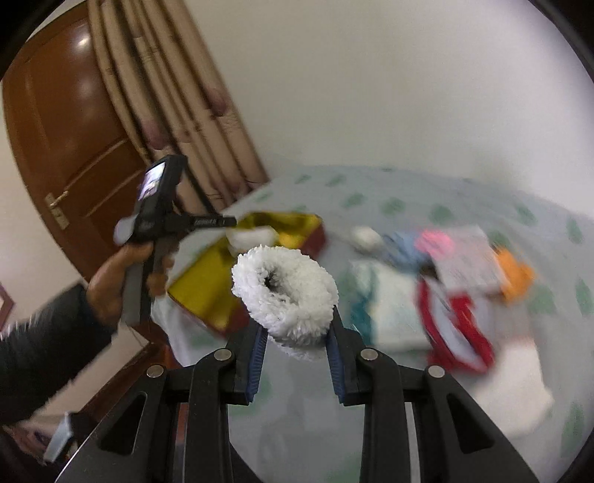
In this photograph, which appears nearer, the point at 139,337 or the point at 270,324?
the point at 270,324

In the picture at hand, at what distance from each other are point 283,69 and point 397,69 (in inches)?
13.84

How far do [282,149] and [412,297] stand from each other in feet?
2.451

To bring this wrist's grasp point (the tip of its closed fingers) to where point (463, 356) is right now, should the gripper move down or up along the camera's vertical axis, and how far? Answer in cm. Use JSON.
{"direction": "down", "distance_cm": 5.1}

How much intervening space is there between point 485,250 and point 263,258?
0.245 m

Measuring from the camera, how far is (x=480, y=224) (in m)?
0.280

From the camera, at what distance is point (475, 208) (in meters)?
0.309

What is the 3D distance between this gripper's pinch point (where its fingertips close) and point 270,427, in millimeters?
140

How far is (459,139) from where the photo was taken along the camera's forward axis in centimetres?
34.1

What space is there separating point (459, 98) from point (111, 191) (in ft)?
3.840

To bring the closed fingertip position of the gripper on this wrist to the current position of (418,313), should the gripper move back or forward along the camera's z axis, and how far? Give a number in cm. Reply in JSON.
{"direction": "forward", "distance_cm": 6.3}

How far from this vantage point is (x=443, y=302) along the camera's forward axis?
18.0 centimetres

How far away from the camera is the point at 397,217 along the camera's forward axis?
1.212 feet

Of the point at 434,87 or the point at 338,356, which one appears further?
the point at 434,87

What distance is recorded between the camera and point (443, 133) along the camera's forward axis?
0.363m

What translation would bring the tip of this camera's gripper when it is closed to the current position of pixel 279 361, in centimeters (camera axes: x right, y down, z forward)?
(-1.9, 8.3, 10.1)

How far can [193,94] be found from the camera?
68.7 cm

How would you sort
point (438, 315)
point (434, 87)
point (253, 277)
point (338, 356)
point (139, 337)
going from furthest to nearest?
1. point (139, 337)
2. point (434, 87)
3. point (438, 315)
4. point (253, 277)
5. point (338, 356)

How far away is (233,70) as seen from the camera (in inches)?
25.14

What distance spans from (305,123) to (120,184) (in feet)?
2.575

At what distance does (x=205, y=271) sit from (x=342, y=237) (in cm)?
23.5

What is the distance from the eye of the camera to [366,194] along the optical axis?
465mm

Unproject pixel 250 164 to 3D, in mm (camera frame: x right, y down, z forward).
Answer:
(-196, -384, 943)

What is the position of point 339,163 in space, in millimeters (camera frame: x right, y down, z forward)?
(134, -269, 649)

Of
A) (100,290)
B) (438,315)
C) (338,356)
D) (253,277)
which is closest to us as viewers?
(338,356)

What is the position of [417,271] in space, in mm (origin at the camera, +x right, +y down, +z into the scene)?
(140, 22, 235)

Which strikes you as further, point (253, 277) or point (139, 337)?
point (139, 337)
